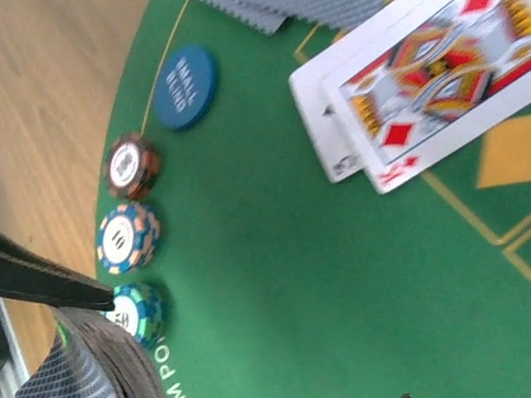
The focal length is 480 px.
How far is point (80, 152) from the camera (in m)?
0.34
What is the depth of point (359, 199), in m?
0.20
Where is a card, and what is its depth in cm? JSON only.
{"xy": [492, 39], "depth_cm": 17.1}
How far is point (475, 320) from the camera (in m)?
0.17
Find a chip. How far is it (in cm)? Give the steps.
Pixel: (132, 166)
Edges: (114, 196), (148, 140)
Span in pixels = sqrt((148 - 114)**2 + (196 - 140)**2) = 66 px
Physical span ~ 3.9 cm
Depth = focal length * physical span / span in pixels = 480 * 3.9 / 66 = 28.4 cm
